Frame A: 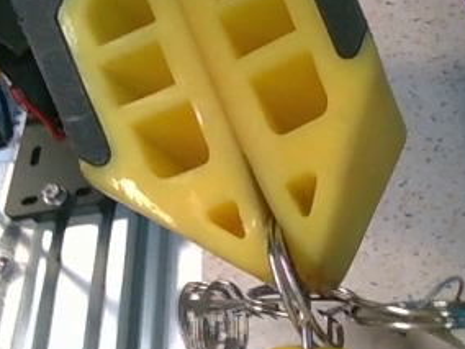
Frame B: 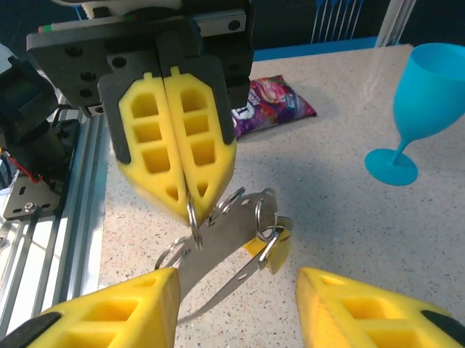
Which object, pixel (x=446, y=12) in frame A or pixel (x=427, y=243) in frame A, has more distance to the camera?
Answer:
pixel (x=446, y=12) in frame A
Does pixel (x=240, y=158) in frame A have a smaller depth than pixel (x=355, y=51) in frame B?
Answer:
Yes.
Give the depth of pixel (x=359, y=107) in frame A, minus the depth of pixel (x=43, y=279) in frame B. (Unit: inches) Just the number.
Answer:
-8.6
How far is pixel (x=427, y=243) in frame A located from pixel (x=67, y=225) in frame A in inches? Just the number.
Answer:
8.4
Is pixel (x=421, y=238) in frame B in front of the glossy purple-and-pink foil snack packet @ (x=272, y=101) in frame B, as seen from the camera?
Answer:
Yes.
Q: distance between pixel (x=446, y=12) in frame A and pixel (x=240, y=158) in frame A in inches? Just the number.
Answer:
14.4
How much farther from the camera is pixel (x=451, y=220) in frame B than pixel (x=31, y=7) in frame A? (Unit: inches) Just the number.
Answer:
9.9
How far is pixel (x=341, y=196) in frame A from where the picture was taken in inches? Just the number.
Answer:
3.9
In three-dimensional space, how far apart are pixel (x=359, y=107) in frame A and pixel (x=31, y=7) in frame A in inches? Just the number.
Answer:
2.3
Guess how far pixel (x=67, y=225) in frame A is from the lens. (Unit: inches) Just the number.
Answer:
15.9
